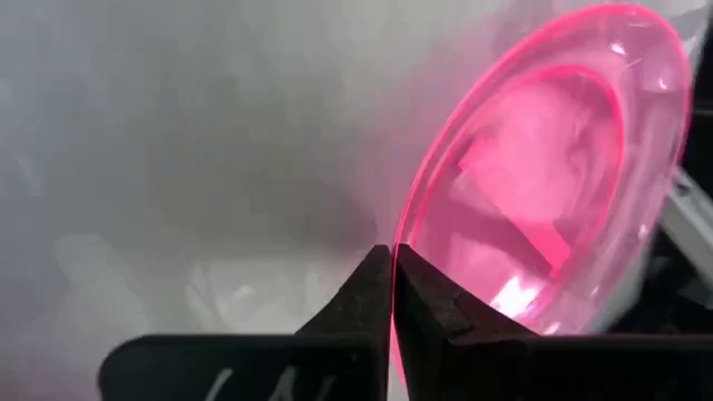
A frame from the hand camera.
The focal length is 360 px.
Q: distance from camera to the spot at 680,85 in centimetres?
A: 17.7 cm
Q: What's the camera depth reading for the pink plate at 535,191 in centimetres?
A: 14.7 cm
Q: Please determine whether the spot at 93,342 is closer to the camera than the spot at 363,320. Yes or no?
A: no
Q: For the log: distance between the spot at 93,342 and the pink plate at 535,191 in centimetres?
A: 15.3 cm
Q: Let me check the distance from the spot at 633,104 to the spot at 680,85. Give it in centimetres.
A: 3.0 cm
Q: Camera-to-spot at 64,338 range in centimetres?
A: 8.0 cm
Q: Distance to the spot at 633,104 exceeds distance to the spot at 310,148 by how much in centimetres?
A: 7.7 cm
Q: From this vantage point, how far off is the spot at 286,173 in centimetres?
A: 9.3 cm
